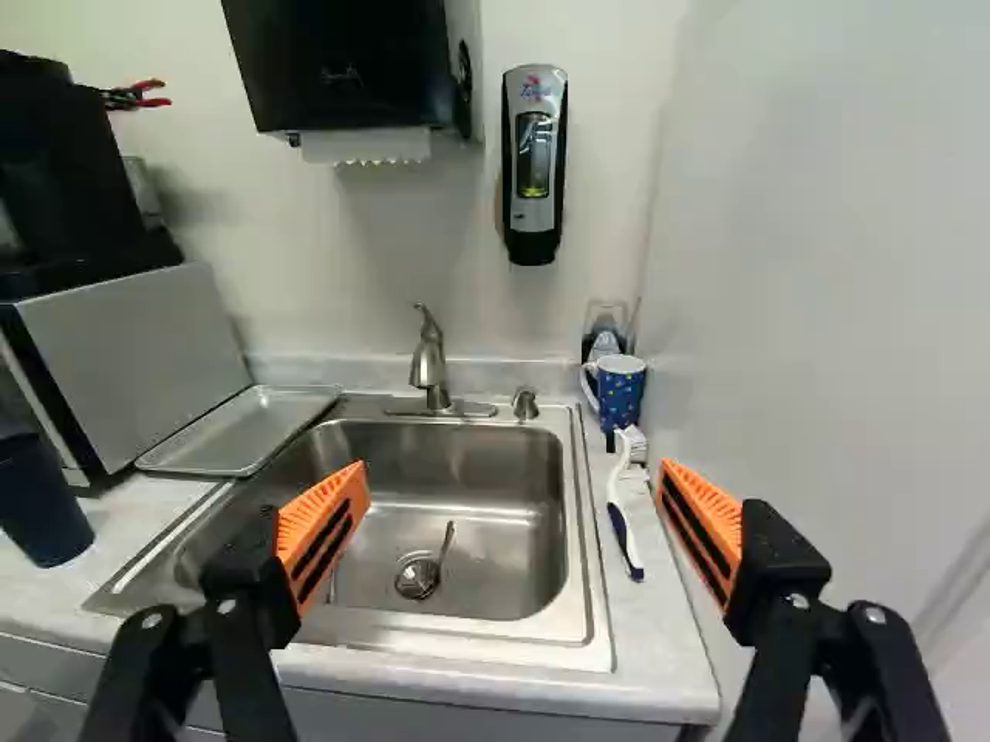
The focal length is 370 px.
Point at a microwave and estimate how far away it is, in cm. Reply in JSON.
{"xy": [138, 354], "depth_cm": 63.8}
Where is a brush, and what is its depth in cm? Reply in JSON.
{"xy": [616, 483], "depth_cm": 57.8}
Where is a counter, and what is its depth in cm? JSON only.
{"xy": [667, 651], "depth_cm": 38.0}
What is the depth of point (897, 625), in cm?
9.6
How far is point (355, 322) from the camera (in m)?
0.87
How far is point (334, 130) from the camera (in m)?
0.52
